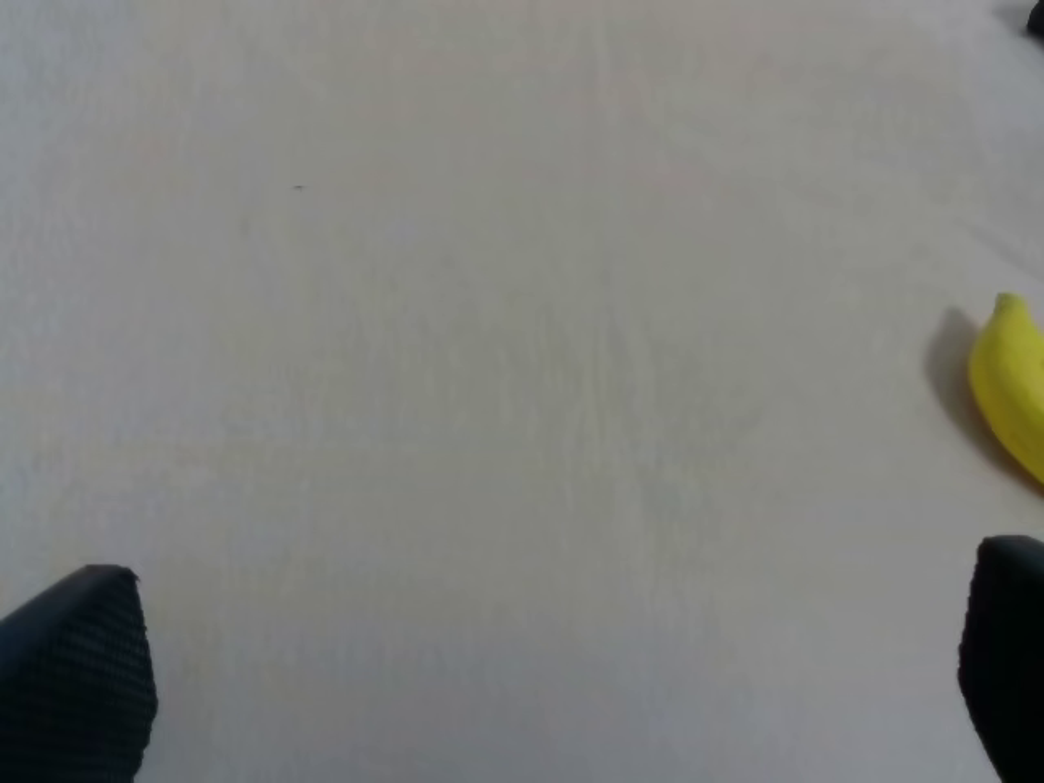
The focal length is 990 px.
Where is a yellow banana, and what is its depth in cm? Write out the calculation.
Pixel: (1005, 366)
Endpoints: (1006, 294), (1006, 447)
Size in the image = 447 - 294 = 153 px
Actual size ≈ 6.3 cm
Distance from the camera = focal length · actual size / size in the image = 990 · 6.3 / 153 = 40.8 cm
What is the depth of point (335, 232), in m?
0.424
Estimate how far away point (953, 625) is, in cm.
35.9
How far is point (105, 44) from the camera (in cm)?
46.7
